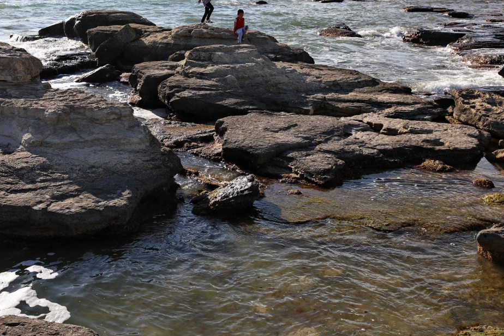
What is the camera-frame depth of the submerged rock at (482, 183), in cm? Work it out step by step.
Edges: (472, 181), (494, 185)
Real size parallel to the image plane: about 28.1 cm
Apparent size = sqrt((494 - 472)^2 + (185 - 181)^2) = 22 px
Focal length: about 520 px
Depth = focal length * real size / apparent size = 520 * 28.1 / 22 = 664.2 cm
